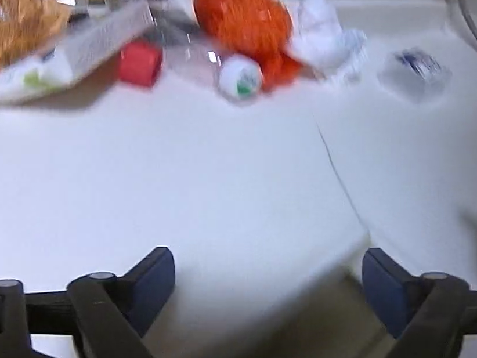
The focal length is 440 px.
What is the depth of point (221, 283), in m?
0.216
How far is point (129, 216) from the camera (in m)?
0.234
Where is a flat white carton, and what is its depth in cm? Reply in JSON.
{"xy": [79, 53], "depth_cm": 25.8}
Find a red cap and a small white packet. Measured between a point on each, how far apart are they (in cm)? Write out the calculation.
Red cap: at (140, 62), depth: about 31.4 cm
Small white packet: at (415, 71), depth: about 43.1 cm
Difference across the image: about 24.9 cm
Depth difference = 43.1 - 31.4 = 11.7 cm
Total distance = sqrt(difference across the image^2 + depth difference^2) = sqrt(24.9^2 + 11.7^2) = 27.5 cm
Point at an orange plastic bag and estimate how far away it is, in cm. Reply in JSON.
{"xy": [238, 13], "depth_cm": 33.8}
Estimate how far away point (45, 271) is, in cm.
19.1
